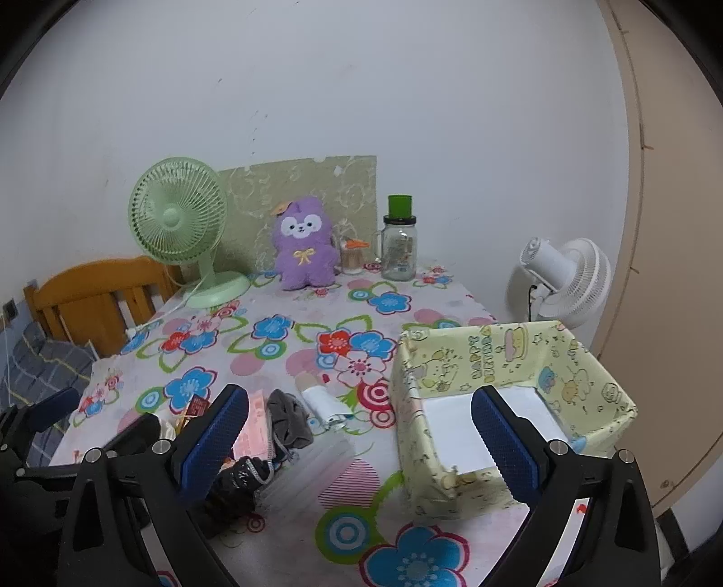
> please estimate depth for the spot at (320, 223)
(a) 60 cm
(b) 13 cm
(c) 28 cm
a
> Give the depth of the spot at (214, 154) relative to the camera.
(a) 55 cm
(b) 114 cm
a
> Measure the spot at (567, 485) to the spot at (294, 79), straight line.
(a) 77 cm
(b) 41 cm
(c) 145 cm
a
